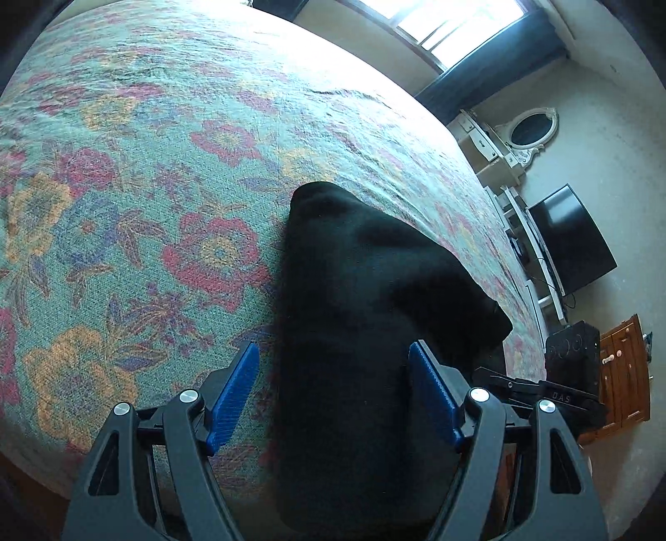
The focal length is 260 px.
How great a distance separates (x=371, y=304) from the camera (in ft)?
0.521

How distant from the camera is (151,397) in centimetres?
10.3

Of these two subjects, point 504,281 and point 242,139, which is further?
point 504,281

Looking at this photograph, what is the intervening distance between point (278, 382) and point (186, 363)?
60 millimetres

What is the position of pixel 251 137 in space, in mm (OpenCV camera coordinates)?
(-91, -156, 243)

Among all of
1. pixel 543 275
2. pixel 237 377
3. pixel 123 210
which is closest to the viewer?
pixel 237 377

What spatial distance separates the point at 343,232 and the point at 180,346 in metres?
0.136

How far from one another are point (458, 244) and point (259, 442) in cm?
46.6

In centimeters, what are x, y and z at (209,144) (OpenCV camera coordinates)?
(-12.1, -13.0, 20.3)

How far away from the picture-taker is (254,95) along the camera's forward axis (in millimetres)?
290

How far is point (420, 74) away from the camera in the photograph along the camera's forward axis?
224.3cm

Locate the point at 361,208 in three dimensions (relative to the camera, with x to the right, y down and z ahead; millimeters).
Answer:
(24, -58, 208)

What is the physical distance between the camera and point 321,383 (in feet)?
0.414

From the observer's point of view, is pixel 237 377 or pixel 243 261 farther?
pixel 243 261

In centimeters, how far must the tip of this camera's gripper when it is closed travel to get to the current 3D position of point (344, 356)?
1.1

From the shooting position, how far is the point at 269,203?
217mm

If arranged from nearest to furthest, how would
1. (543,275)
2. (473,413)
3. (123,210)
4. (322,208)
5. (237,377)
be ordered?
1. (473,413)
2. (237,377)
3. (123,210)
4. (322,208)
5. (543,275)

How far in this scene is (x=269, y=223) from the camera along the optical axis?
0.207 metres

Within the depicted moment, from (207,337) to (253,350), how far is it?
0.048 meters

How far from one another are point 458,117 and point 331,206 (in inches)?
129.71

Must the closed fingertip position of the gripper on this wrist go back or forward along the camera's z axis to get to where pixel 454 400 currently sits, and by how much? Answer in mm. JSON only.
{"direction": "back", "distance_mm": 57}

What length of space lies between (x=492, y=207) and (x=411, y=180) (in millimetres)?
813

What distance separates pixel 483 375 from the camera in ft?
0.613

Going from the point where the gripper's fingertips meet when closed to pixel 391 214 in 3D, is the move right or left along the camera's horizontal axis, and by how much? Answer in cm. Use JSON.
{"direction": "right", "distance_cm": 8.0}

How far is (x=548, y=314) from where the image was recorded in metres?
1.325

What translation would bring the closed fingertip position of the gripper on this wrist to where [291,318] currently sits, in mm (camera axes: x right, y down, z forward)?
(-26, -9, 28)

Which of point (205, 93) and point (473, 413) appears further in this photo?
point (205, 93)
